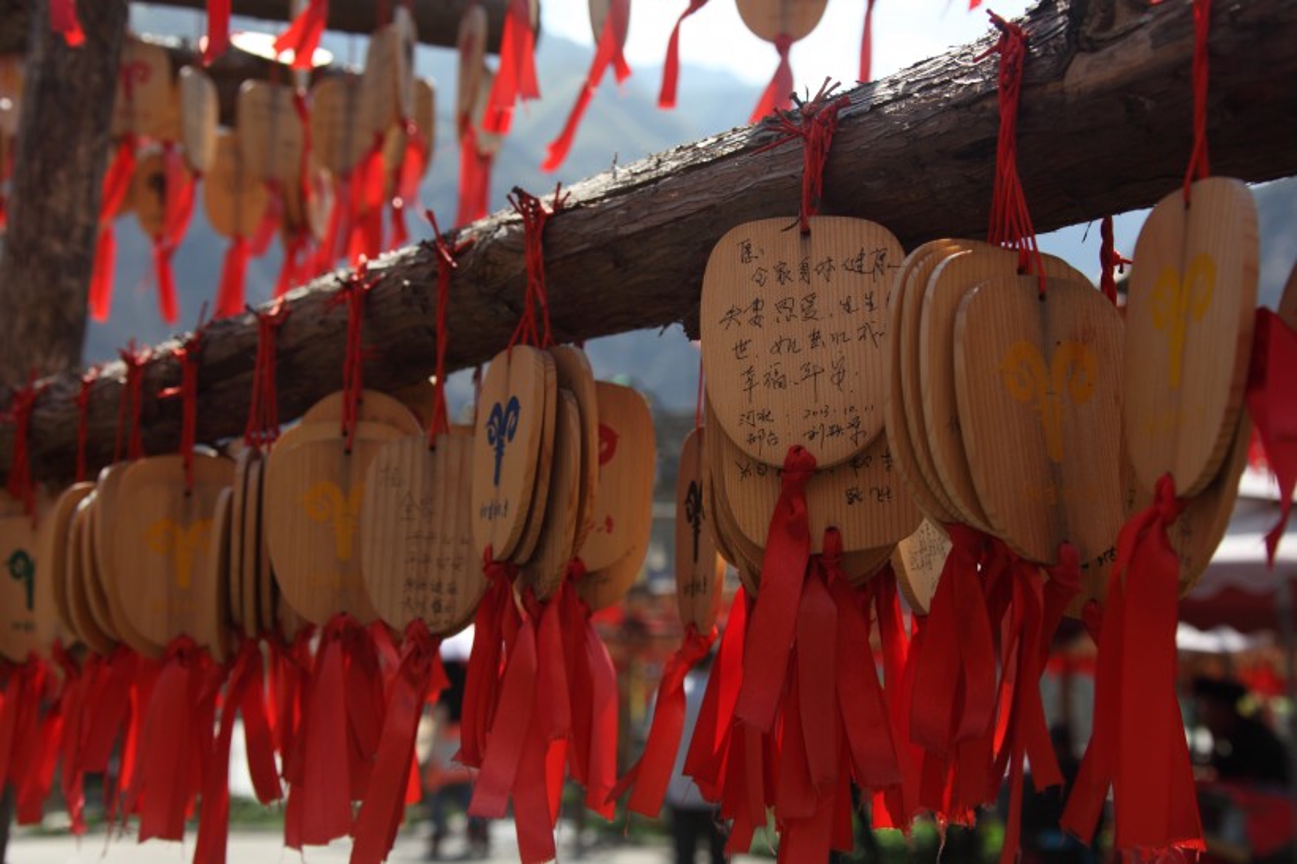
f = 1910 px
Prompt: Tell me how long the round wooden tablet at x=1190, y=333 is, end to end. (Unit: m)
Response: 0.120 meters.

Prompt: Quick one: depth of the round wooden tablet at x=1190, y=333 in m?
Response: 0.727 meters.

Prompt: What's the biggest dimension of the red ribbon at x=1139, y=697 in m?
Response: 0.145 meters.

